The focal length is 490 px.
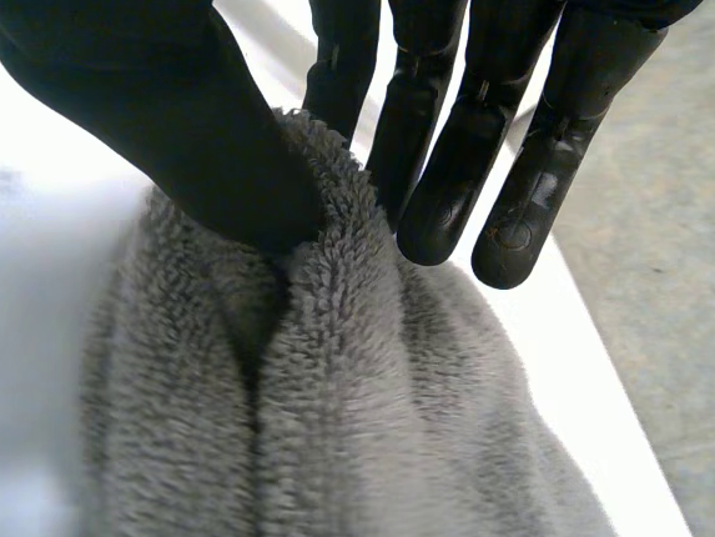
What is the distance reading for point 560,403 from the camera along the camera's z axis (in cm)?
44.6

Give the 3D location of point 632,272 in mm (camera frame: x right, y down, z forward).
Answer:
(368, 6, 658)

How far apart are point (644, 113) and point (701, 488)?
0.509 metres

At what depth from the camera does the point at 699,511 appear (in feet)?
1.732

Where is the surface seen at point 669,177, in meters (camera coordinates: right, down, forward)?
(0.423, -0.123, 0.666)

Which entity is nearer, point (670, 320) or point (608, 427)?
point (608, 427)

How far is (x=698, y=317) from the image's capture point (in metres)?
0.588

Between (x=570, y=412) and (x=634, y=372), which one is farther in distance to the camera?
(x=634, y=372)

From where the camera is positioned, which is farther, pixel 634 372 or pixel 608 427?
pixel 634 372

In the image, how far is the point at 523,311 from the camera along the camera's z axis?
1.625ft

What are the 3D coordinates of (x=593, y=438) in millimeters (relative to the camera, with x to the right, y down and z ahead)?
(221, 159, 456)

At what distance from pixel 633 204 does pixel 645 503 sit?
0.400m

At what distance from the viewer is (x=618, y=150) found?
0.730 m

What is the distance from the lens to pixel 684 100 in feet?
2.259

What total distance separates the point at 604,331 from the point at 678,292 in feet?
0.324

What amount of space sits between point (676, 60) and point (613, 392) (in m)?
0.499

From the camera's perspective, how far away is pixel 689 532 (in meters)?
0.526

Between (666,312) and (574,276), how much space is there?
5.09 inches

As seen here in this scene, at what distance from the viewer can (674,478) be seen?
1.810 ft

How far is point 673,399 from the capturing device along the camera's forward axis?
1.900 feet

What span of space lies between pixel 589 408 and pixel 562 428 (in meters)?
0.090
